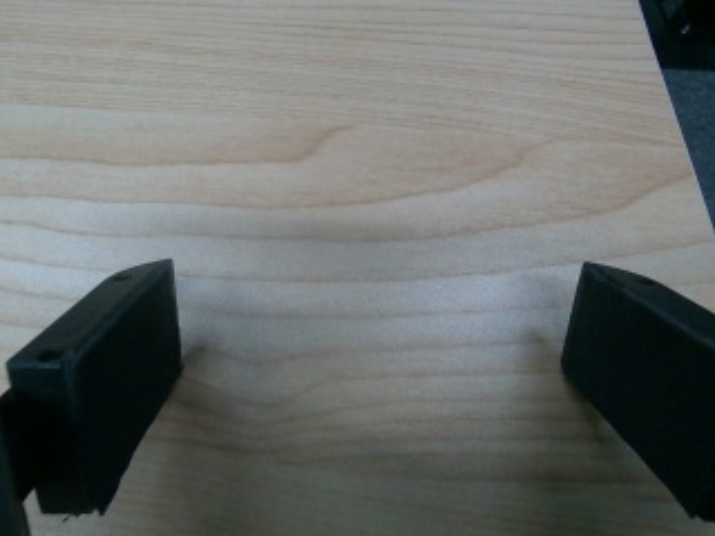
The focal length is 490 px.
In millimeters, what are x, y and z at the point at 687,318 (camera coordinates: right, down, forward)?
(45, 7, 69)

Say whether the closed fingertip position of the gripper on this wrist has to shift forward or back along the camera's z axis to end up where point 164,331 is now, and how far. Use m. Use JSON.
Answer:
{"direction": "back", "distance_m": 0.033}

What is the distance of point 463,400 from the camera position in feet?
0.324

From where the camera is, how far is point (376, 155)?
0.127 metres

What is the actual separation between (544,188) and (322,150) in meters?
0.057

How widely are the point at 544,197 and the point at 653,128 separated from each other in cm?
4.1

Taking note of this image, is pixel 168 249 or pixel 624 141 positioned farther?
pixel 624 141

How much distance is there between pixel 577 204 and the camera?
12.3 centimetres

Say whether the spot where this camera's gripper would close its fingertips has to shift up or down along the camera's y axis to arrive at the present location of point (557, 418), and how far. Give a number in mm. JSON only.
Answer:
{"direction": "down", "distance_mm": 23}

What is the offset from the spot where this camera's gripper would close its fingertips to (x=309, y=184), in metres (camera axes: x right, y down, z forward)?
(-0.013, -0.027, 0.008)

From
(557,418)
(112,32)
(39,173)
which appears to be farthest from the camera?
(112,32)

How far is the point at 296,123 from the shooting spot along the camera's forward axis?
0.130m

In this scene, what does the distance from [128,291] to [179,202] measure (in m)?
0.050

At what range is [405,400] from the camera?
0.098 metres

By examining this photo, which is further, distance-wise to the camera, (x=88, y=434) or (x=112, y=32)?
(x=112, y=32)

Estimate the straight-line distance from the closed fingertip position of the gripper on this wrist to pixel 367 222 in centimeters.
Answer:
1.8

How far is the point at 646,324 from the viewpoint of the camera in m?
0.073

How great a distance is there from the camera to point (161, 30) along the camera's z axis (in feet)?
0.479

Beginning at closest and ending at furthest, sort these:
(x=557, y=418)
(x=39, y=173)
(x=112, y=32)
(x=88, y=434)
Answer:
1. (x=88, y=434)
2. (x=557, y=418)
3. (x=39, y=173)
4. (x=112, y=32)

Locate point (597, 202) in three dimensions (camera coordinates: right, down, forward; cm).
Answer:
(5.9, -1.6, 12.3)

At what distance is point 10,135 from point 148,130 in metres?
0.038

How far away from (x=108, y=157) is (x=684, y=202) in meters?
0.146

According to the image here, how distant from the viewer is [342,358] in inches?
3.99

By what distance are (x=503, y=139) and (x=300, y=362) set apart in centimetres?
8.0

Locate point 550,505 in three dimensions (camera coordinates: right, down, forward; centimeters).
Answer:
(3.5, 4.3, 9.1)

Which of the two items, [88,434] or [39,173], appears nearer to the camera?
[88,434]

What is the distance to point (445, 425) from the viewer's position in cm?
9.6
